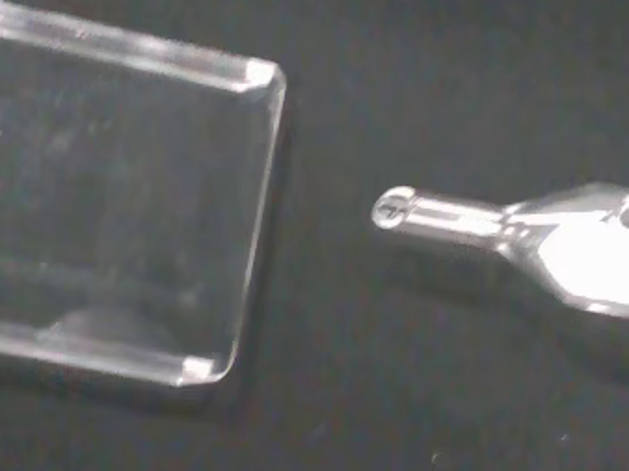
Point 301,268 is 0 mm above the table.
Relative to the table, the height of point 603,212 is 23 mm.
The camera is 294 mm above the table.
